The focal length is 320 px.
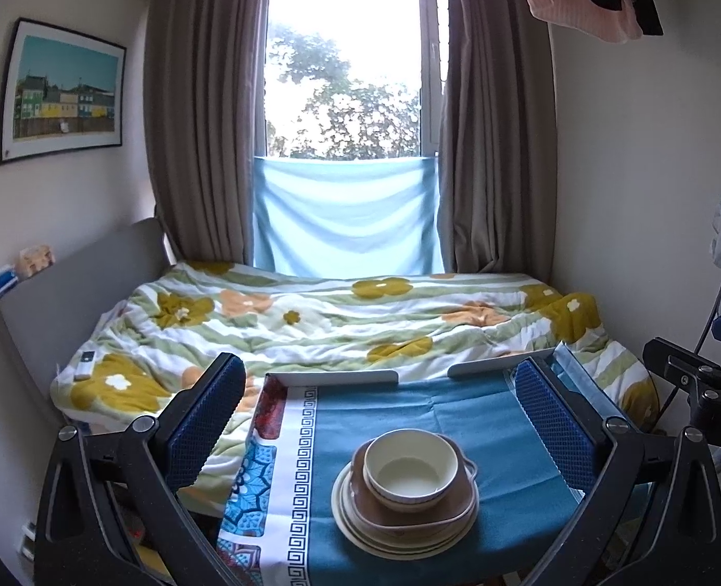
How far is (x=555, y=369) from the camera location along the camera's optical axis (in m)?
0.605

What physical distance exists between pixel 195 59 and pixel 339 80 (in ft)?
2.607

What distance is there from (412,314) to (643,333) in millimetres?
970

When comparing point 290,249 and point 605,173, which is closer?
point 605,173

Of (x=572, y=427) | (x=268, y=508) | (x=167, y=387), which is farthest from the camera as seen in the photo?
(x=167, y=387)

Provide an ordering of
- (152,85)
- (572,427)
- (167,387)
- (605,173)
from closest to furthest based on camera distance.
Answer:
(572,427), (167,387), (605,173), (152,85)

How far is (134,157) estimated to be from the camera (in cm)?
122.7

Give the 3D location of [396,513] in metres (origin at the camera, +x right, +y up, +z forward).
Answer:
(0.038, -0.271, 0.322)

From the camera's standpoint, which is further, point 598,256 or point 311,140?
point 311,140

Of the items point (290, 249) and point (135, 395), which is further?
point (290, 249)

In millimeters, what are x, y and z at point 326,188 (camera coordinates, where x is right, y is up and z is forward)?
(-188, 553, 1641)

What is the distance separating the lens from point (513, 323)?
1.080 meters

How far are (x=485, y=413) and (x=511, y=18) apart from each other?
1823 mm

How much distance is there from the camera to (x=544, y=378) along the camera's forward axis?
9.4 cm

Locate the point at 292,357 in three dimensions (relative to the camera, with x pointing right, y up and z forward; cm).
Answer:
(-22.6, -21.5, 104.1)

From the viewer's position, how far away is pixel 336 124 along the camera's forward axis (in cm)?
153.2

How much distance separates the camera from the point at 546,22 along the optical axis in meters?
1.041

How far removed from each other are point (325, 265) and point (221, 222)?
62.4cm

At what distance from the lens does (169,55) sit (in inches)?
41.84

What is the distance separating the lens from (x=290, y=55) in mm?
1347

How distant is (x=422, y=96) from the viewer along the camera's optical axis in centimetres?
146.2

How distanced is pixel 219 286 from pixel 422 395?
45.88 inches

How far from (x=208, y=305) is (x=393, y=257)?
3.379ft
